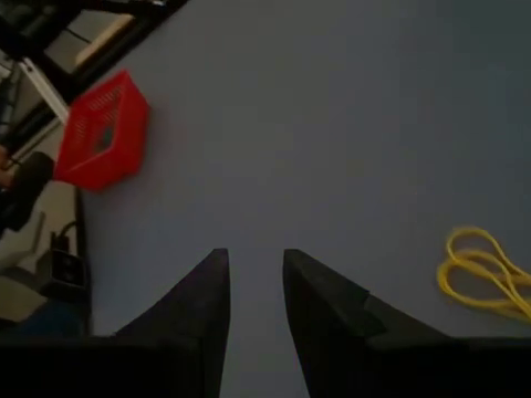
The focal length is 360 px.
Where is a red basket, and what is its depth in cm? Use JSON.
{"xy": [101, 156], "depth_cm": 42.7}
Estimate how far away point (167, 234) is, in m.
0.378
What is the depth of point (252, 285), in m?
0.296
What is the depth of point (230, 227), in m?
0.337
